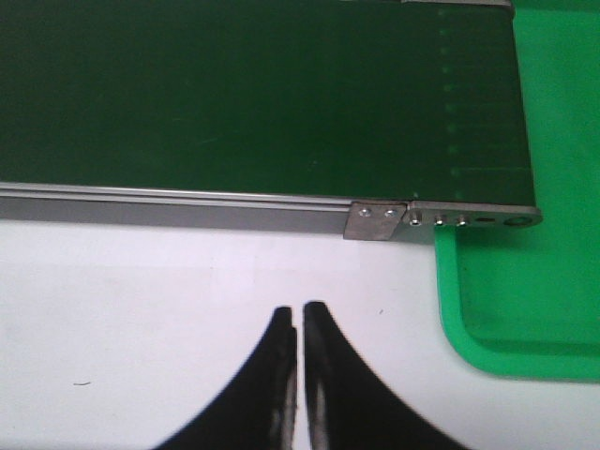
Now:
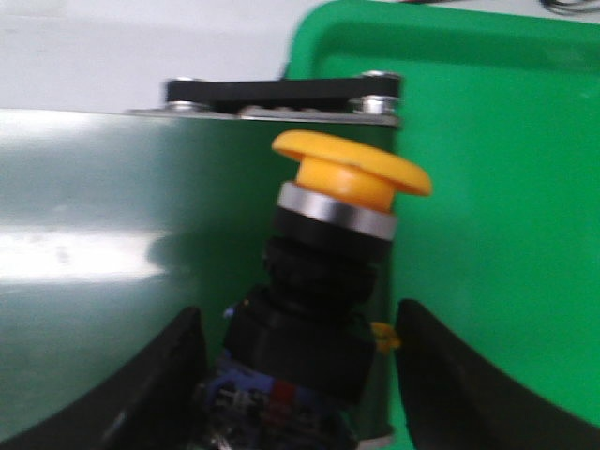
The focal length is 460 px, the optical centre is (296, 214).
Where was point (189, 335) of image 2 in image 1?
on the gripper
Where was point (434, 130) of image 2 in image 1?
[537, 56]
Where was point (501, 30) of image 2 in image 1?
out of view
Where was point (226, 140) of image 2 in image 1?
[387, 16]
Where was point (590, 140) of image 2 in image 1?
out of view
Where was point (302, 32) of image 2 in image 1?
out of view
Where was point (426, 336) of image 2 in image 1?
on the gripper
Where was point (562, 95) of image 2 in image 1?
out of view
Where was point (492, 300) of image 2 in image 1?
out of view
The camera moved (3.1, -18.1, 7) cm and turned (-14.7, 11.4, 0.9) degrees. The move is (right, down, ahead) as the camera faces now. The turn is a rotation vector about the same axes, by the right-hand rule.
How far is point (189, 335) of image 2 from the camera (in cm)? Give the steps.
In image 1: it moves with the camera, so can't triangulate
Depth ≈ 9.8 cm
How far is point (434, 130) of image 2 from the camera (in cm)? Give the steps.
In image 1: (537, 56)
Lens distortion: small
Corrected for the turn = (537, 56) rotated by (14.7, -11.4, -0.9) degrees = (449, -75)
Disparity in y = -75 − 130 = -205 px
Pixels from centre = -75 − 214 = -289 px
Depth = (focal length × move down − pixels from centre × move ahead) / disparity = (460 × (-18.1) − (-289) × 7) / (-205) = (-8326 − (-2023)) / (-205) = -6303 / (-205) = 30.7 cm
